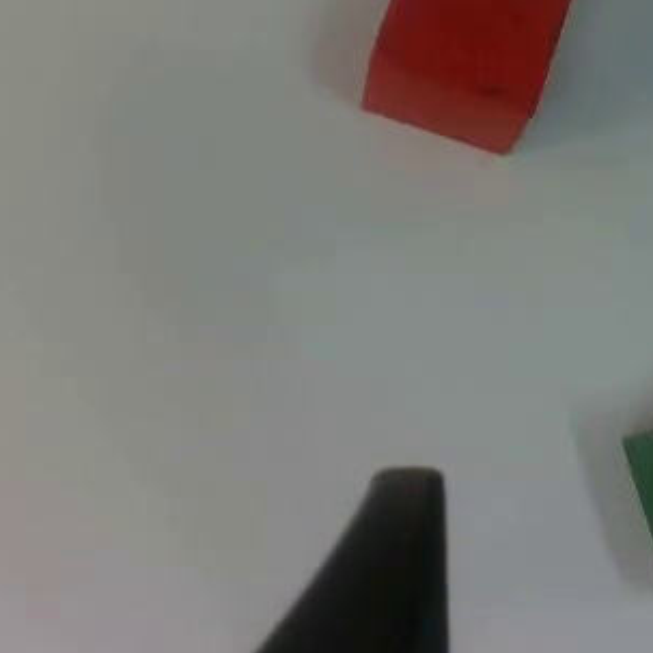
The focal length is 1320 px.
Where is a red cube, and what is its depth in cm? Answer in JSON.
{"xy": [481, 3], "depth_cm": 37.8}
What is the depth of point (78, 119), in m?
0.404
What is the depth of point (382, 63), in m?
0.374
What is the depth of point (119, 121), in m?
0.406
